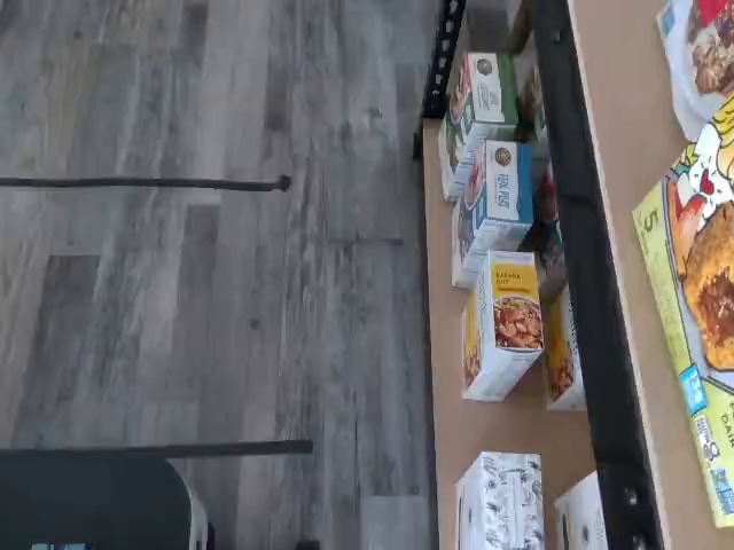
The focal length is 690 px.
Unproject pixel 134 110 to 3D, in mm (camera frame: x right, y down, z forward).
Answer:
(-426, -312, 1225)

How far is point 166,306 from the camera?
3.480 feet

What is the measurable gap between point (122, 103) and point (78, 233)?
26.8 cm

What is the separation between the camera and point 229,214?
3.708ft

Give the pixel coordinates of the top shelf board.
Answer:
(624, 136)

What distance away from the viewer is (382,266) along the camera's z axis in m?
1.10

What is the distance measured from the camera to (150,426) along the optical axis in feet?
3.27

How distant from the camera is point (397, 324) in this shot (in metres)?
1.06

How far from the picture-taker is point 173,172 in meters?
1.18

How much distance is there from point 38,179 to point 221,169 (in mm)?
304

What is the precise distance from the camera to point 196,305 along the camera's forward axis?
1.06 meters

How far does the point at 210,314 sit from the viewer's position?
1059mm

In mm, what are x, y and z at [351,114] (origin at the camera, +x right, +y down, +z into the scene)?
(-45, -312, 1244)

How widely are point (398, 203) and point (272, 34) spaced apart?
44.1 cm

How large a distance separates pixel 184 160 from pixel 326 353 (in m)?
0.43
